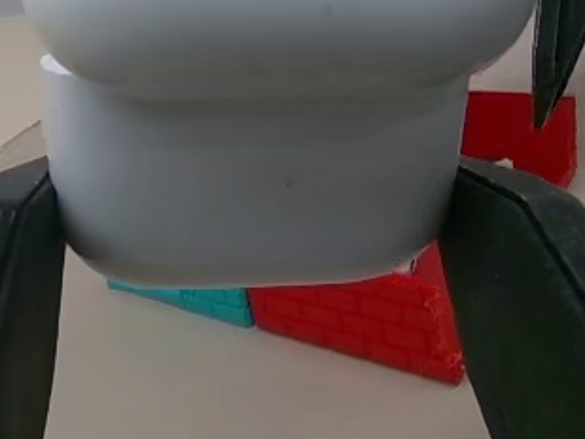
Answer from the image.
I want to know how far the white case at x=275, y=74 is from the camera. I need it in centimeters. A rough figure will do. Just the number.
7

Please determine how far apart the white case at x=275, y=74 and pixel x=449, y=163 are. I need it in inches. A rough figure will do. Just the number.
1

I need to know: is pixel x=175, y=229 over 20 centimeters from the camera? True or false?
False

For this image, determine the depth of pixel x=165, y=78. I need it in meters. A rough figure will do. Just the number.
0.07

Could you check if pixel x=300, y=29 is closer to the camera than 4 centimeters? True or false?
False

